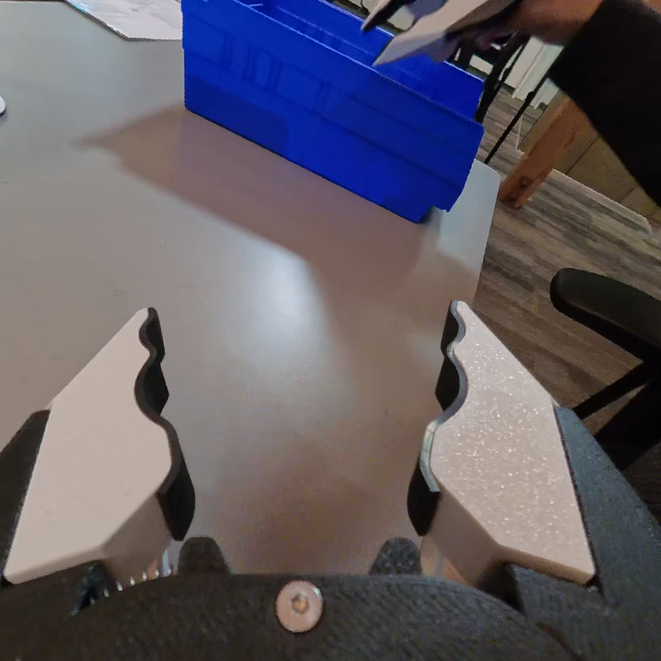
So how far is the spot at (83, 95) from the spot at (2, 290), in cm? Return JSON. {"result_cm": 24.8}
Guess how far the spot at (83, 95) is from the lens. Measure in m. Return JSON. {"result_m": 0.336}
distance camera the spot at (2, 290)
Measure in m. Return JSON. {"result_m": 0.185}
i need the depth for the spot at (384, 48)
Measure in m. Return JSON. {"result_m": 0.363}
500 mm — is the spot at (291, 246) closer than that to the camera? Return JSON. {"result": true}
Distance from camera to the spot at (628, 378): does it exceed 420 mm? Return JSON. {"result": true}
